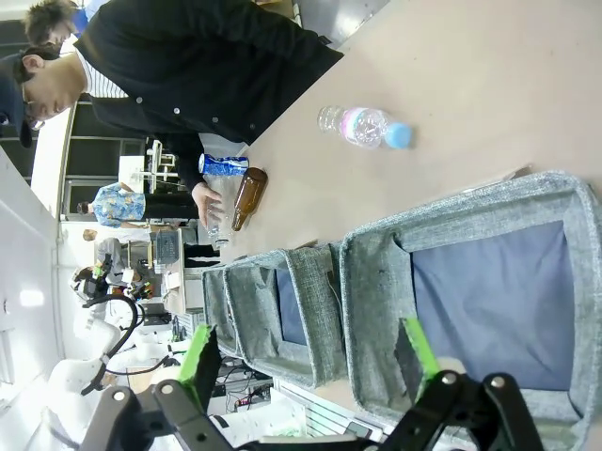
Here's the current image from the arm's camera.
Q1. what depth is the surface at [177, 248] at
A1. 228.4 cm.

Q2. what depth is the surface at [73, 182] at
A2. 492.9 cm.

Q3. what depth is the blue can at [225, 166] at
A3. 87.5 cm.

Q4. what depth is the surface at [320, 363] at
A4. 45.6 cm.

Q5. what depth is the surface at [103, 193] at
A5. 377.7 cm.

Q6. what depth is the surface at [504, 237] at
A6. 29.4 cm.

